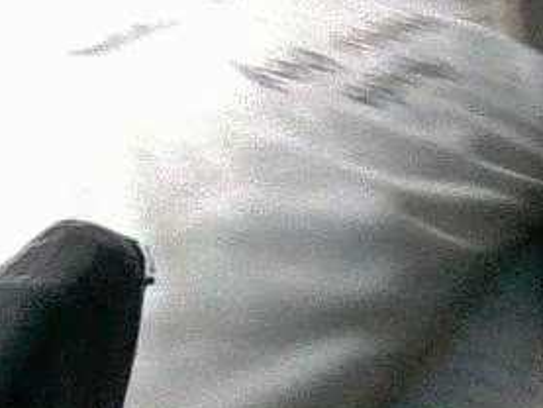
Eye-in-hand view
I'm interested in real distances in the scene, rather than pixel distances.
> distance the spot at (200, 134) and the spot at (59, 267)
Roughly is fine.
My estimate is 331 mm.
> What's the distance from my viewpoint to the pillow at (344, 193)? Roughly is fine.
Approximately 404 mm.
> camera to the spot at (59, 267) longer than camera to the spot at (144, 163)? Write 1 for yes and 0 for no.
0
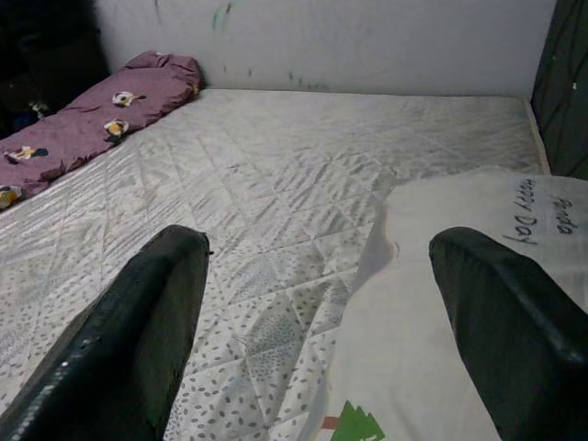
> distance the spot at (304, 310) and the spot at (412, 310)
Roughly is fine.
My estimate is 240 mm.
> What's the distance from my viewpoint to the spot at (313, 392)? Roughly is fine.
Approximately 463 mm.
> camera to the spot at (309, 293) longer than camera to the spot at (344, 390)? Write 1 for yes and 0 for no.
1
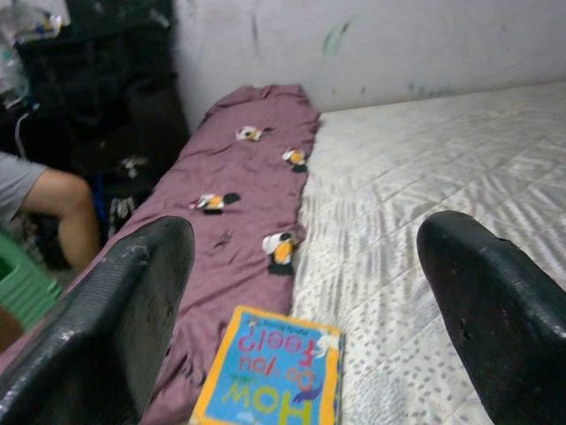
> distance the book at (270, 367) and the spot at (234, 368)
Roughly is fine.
My estimate is 45 mm.
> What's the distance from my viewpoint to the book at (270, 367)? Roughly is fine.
Approximately 465 mm.
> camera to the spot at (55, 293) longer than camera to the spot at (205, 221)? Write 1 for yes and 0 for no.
1
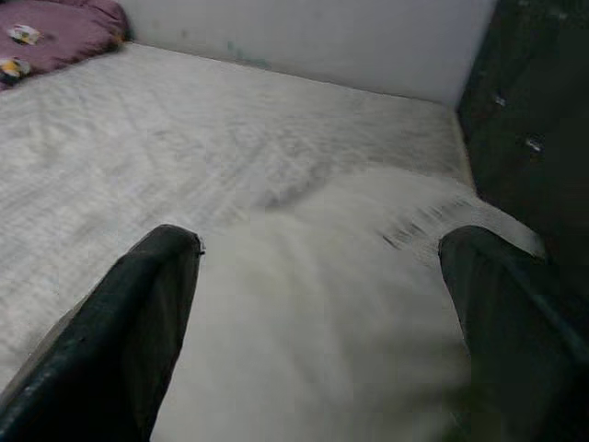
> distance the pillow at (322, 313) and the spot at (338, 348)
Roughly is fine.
My estimate is 31 mm.
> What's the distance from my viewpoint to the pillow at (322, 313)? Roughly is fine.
Approximately 312 mm.
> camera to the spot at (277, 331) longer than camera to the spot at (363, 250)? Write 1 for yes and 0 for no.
0
